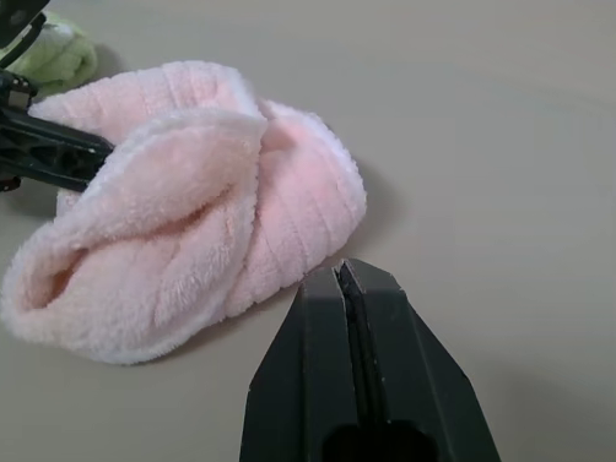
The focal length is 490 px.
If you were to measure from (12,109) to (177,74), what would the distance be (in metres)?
0.077

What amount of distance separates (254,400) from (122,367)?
132 mm

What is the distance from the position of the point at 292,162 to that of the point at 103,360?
108 millimetres

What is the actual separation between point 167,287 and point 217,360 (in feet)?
0.104

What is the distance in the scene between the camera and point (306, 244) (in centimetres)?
19.2

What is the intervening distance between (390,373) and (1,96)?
229 mm

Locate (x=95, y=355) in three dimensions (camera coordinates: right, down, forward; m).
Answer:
(-0.078, 0.046, 0.173)

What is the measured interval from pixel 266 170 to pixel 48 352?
0.370 ft

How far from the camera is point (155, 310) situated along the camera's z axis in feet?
0.555

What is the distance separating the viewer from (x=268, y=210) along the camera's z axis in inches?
7.52

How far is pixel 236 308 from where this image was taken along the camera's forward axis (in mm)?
184

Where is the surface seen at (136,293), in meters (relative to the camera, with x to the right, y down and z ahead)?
(-0.060, 0.022, 0.168)

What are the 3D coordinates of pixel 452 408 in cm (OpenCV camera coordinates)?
(1.8, 2.2, 6.0)

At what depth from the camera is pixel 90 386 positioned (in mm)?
170

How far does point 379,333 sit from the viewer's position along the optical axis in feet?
0.222

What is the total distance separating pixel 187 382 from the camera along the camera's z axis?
0.165 metres

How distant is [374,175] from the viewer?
0.806ft

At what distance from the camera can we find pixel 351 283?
82 mm
